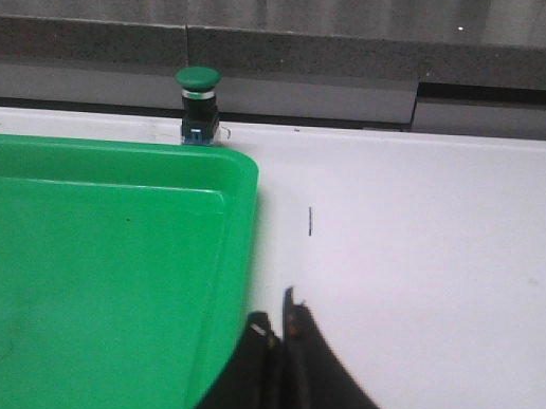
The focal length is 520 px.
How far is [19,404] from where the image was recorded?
10.11 inches

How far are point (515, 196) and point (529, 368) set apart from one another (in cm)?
19.0

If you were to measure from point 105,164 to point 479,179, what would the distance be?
1.053 ft

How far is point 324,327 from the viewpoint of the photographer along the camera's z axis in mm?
312

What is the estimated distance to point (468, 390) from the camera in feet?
0.916

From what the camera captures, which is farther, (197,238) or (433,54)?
(433,54)

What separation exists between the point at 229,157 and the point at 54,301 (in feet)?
0.554

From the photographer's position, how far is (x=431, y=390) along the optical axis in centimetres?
27.8

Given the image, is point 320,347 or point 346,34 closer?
point 320,347

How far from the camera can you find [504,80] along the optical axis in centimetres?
49.2

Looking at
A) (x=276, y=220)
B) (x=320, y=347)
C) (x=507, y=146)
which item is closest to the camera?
(x=320, y=347)

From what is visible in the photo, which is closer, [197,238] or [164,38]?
[197,238]

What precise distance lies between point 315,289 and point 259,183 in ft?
0.440

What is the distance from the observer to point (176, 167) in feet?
1.375

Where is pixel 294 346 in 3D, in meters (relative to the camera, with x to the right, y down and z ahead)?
(0.004, 0.026, 0.094)

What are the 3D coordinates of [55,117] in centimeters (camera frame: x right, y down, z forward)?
(-22.0, -8.8, 52.9)

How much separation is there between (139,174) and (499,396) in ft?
0.975

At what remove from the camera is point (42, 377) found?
0.270 metres

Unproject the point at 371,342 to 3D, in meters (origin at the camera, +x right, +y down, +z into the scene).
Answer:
(0.058, 0.081, 0.304)

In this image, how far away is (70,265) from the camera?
0.342 meters

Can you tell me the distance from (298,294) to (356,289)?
3.8 cm

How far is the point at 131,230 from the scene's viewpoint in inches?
14.78

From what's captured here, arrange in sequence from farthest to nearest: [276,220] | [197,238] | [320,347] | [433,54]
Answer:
[433,54] → [276,220] → [197,238] → [320,347]
